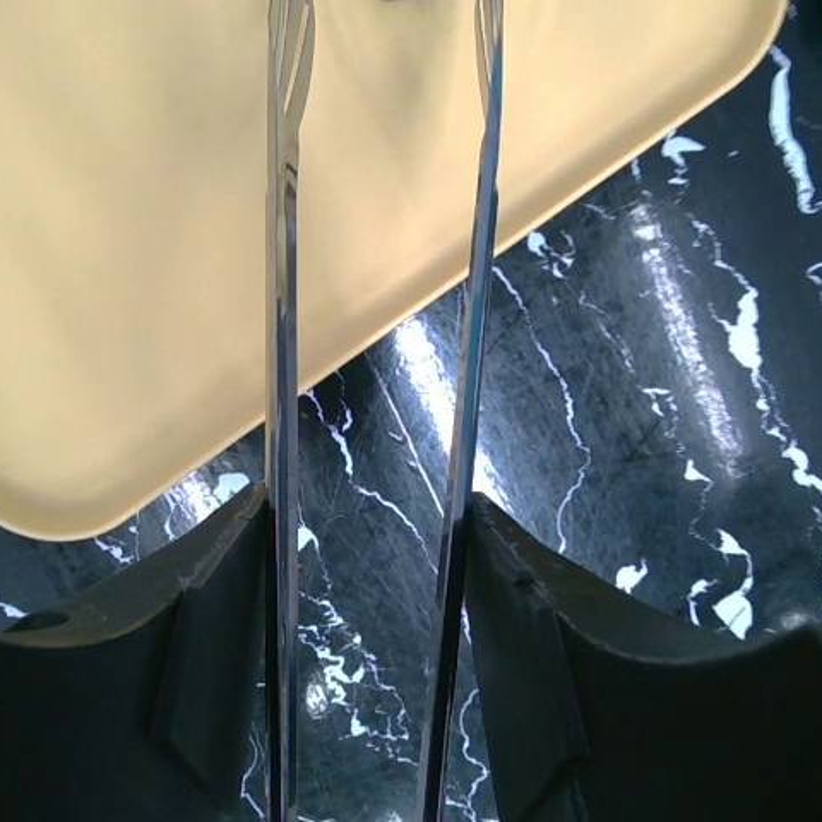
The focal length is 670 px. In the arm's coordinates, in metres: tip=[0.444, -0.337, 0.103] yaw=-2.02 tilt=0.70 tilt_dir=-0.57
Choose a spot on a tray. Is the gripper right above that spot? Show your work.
Tray: pixel (45, 166)
Going straight down, the gripper lands at: (346, 430)
Gap right in the picture ≈ -0.094 m
Gap up in the picture ≈ 0.085 m
Picture right, in the arm's axes = (cos(yaw), sin(yaw)) = (cos(-2.02), sin(-2.02)) = (-0.434, -0.901)
Picture up, in the arm's axes = (-sin(yaw), cos(yaw)) = (0.901, -0.434)
Move = gap right × picture right + gap up × picture up = -0.094 × (-0.434, -0.901) + 0.085 × (0.901, -0.434) = (0.117, 0.048) m
Goal = tip + move = (0.444, -0.337) + (0.117, 0.048) = (0.561, -0.289) m
Distance to move = √(0.117² + 0.048²) = 0.126 m
Lined up (within 0.02 m)? 0.126 ≥ 0.02, so no
